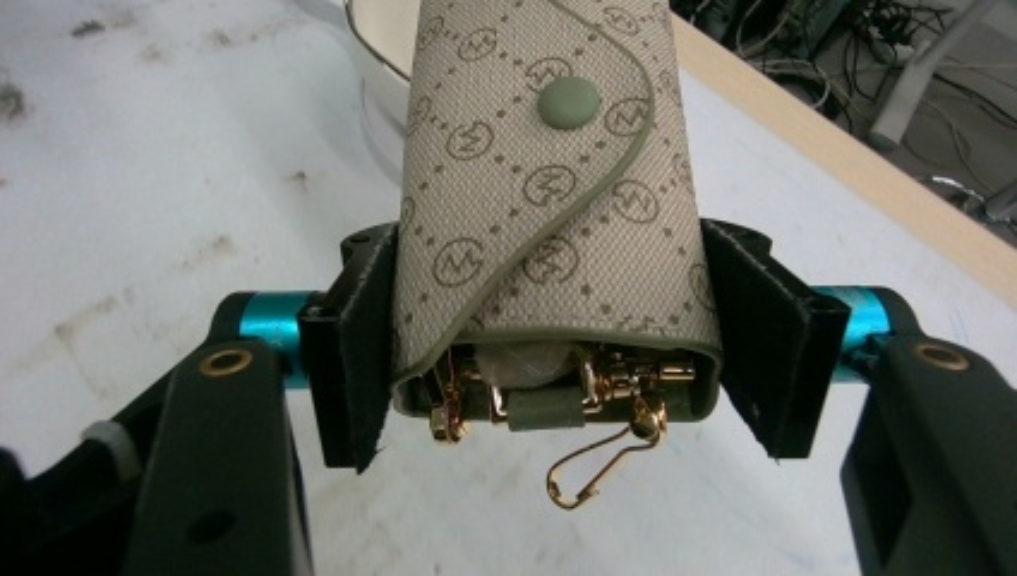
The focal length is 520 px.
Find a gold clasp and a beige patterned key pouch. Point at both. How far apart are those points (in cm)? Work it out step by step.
Gold clasp: pixel (648, 426), depth ≈ 9.5 cm
Beige patterned key pouch: pixel (552, 308), depth ≈ 8.9 cm
Offset in the image plane ≈ 2.8 cm
Depth offset = 9.5 - 8.9 = 0.6 cm
Total distance = √(offset in the image plane² + depth offset²) = √(2.8² + 0.6²) = 2.9 cm
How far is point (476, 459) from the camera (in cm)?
20.6
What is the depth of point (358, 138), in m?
0.282
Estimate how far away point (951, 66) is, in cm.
153.0
